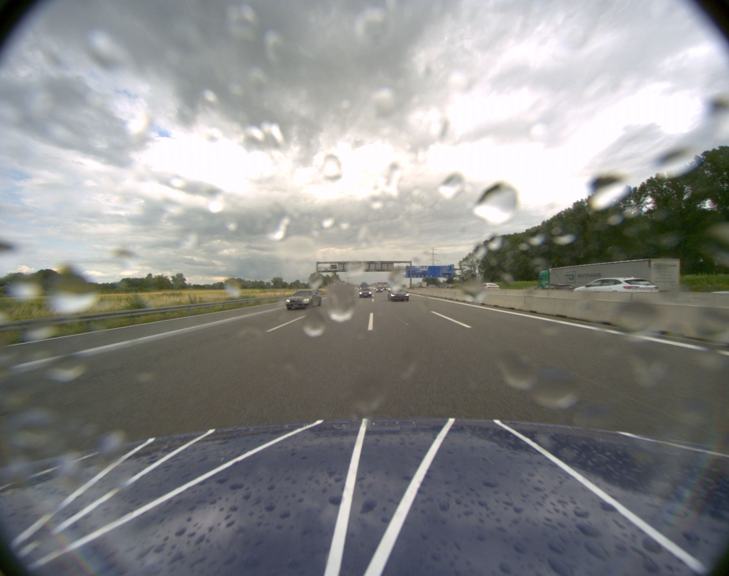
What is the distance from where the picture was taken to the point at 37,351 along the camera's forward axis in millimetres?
7691

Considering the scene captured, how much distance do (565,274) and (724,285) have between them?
68.9 feet

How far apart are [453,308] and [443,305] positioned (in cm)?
270

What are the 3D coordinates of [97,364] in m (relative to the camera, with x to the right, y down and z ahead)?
(-6.47, 1.77, 6.17)

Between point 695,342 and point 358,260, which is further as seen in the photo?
point 358,260

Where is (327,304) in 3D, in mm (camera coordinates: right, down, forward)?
(-3813, 1339, 25319)

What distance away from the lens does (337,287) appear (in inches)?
1595

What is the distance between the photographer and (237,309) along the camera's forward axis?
22253 millimetres

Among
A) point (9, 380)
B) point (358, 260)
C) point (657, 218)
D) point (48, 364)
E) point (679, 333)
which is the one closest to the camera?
point (9, 380)

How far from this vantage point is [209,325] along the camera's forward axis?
40.1 ft

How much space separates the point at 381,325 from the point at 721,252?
106631 millimetres

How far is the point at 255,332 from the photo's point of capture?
10.1 m

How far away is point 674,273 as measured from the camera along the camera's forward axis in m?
23.1

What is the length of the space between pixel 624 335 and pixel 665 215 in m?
114

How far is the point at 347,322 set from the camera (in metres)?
12.2

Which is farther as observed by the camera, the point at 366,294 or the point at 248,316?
the point at 366,294

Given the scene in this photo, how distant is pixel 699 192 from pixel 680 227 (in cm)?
1962

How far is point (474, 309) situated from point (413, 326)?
810 cm

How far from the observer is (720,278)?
35711 mm

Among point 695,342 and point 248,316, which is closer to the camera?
point 695,342

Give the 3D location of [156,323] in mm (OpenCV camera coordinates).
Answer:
(-12120, 1853, 14827)

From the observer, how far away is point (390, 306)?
19.8m

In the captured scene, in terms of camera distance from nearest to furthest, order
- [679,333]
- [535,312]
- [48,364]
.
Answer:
[48,364] < [679,333] < [535,312]
